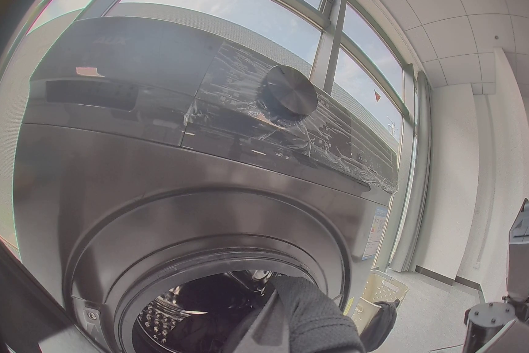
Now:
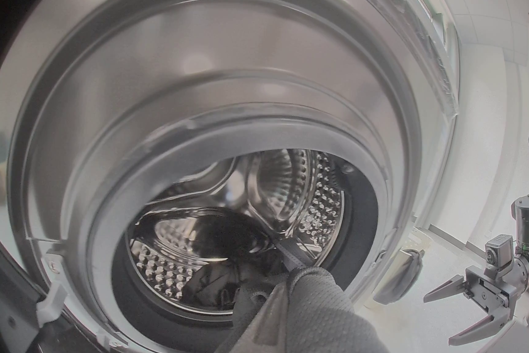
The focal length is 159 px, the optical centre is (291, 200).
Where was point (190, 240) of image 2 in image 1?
[174, 294]
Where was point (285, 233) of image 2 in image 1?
[260, 291]
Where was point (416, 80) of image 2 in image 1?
[328, 200]
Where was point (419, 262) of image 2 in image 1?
[391, 313]
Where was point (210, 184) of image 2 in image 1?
hidden
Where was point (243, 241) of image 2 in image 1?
[222, 297]
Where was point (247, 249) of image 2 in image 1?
[226, 305]
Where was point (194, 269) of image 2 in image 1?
[178, 320]
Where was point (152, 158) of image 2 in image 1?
[162, 279]
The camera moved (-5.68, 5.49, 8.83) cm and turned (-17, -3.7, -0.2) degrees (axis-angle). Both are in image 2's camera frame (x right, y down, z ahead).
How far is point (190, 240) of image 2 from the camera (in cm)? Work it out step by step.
Same point in image 1: (174, 294)
Lens distortion: too large to triangulate
Depth by eye ≈ 38.6 cm
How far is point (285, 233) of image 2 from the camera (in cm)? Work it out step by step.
Same point in image 1: (260, 291)
Lens distortion: too large to triangulate
Depth by eye ≈ 53.5 cm
